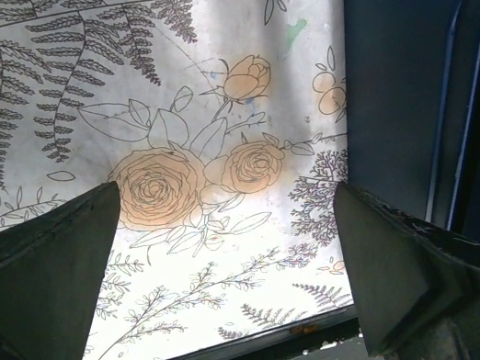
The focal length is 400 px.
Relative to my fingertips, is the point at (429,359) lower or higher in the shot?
lower

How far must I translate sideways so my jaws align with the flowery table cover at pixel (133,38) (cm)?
3.1 centimetres to the left

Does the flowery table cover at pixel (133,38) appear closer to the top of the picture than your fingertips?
yes

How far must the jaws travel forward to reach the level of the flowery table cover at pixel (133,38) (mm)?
approx. 27 millimetres

